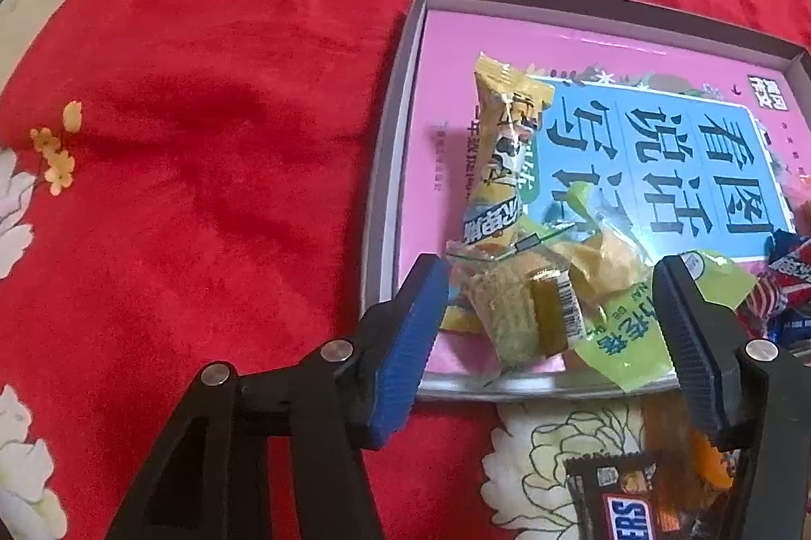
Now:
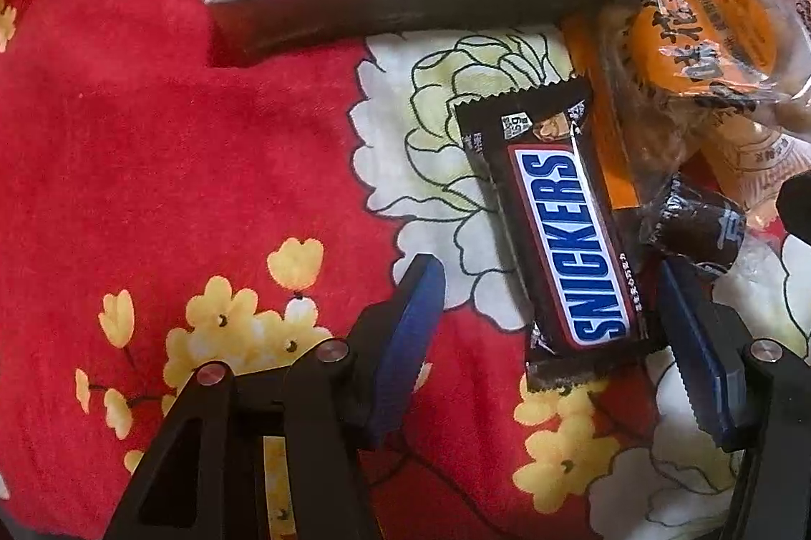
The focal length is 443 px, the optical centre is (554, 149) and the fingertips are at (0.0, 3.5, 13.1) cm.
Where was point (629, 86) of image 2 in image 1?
[686, 457]
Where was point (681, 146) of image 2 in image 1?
[711, 494]
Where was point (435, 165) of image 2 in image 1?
[545, 498]
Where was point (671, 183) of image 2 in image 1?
[700, 515]
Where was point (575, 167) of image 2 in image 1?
[645, 510]
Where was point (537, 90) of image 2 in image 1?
[624, 456]
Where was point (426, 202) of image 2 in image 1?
[535, 519]
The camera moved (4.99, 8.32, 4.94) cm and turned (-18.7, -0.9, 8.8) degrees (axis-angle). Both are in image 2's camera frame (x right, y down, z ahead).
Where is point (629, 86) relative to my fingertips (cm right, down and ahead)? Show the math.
In image 1: (686, 457)
Lens distortion: too large to triangulate
Estimated depth: about 12.1 cm
Right of the camera = (x - centre x) * depth / focal length = (629 - 554) * 12.1 / 443 = 2.0 cm
Down from the camera = (y - centre y) * depth / focal length = (86 - 149) * 12.1 / 443 = -1.7 cm
Offset = (right, down, depth) - fingertips = (2.0, -1.7, 12.1) - (0.0, 3.5, 13.1) = (2.0, -5.2, -1.0) cm
Between the fingers? no
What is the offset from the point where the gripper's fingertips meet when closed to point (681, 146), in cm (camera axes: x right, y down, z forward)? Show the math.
In image 1: (711, 494)
Lens distortion: too large to triangulate
Estimated depth: about 11.8 cm
Right of the camera = (x - centre x) * depth / focal length = (681 - 554) * 11.8 / 443 = 3.4 cm
Down from the camera = (y - centre y) * depth / focal length = (146 - 149) * 11.8 / 443 = -0.1 cm
Offset = (right, down, depth) - fingertips = (3.4, -0.1, 11.8) - (0.0, 3.5, 13.1) = (3.4, -3.6, -1.3) cm
Between the fingers? no
